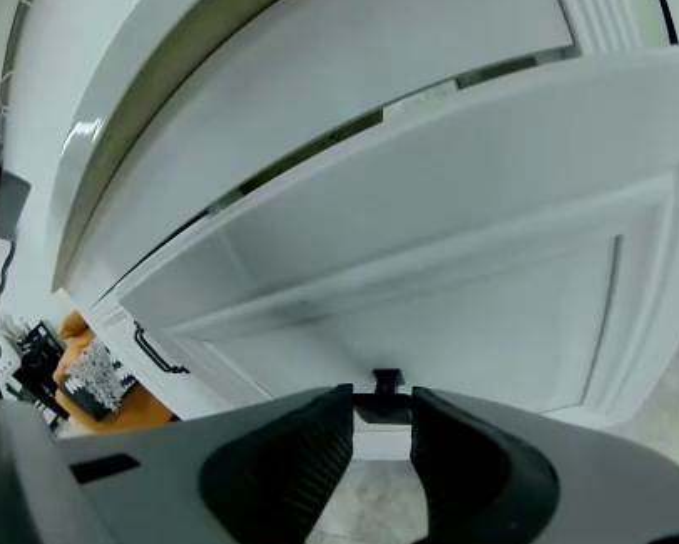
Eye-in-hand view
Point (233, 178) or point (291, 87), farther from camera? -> point (233, 178)
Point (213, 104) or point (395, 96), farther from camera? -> point (213, 104)
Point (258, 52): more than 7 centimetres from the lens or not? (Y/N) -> Y
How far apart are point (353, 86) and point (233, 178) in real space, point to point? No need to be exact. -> approx. 11 centimetres
